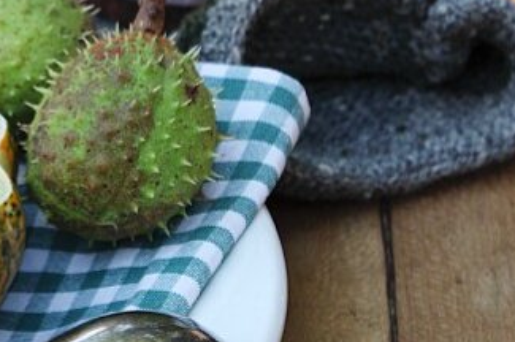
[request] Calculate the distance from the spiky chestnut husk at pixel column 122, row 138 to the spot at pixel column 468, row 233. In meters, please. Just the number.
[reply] 0.148
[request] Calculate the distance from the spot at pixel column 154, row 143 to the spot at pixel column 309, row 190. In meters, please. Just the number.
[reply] 0.102
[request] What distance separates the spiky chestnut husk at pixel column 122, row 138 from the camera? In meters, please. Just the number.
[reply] 0.806
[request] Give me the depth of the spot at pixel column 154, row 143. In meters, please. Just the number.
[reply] 0.809
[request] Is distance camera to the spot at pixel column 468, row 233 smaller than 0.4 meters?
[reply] no
